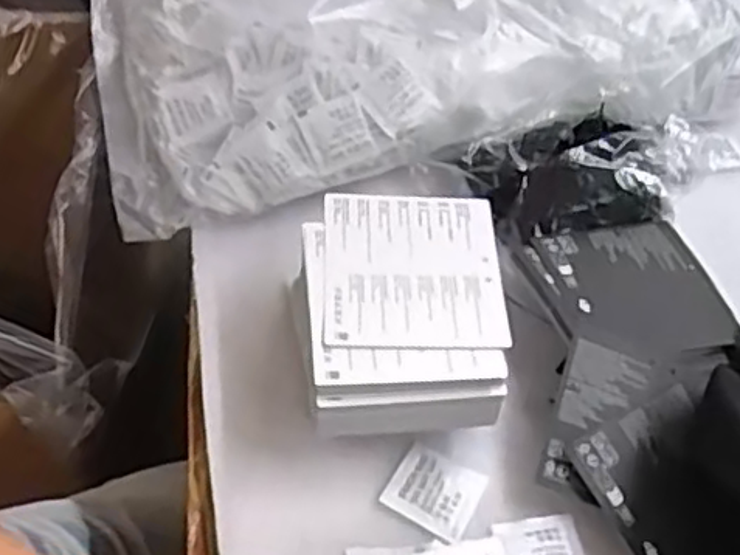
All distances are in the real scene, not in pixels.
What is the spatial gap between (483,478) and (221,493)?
0.13m

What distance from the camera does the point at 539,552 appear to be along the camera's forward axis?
1.363 ft

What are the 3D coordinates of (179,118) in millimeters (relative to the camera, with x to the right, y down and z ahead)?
(-118, -98, 547)

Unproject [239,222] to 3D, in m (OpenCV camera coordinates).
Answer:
(-0.080, -0.034, 0.542)

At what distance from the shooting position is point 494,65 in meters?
0.58

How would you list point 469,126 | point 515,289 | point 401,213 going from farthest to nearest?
1. point 469,126
2. point 515,289
3. point 401,213

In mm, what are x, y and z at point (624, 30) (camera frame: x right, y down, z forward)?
(192, -186, 658)

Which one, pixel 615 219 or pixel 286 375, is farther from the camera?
pixel 615 219

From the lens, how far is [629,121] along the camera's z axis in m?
0.61

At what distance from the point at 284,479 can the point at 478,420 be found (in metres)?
0.10

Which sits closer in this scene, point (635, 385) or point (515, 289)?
point (635, 385)

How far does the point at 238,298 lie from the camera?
51.1cm

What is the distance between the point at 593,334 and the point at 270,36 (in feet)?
0.89

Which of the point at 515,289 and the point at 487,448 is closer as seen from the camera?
the point at 487,448

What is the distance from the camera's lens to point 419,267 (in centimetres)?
46.0

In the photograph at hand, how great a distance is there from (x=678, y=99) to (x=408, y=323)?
335 mm

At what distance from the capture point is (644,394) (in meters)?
0.45

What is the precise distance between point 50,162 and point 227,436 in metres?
0.63

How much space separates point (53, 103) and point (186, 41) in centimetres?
44.2

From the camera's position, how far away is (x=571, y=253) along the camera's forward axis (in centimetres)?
52.1

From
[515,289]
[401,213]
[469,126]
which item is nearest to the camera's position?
[401,213]

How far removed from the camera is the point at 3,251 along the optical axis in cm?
104.5

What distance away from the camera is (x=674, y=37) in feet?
2.16
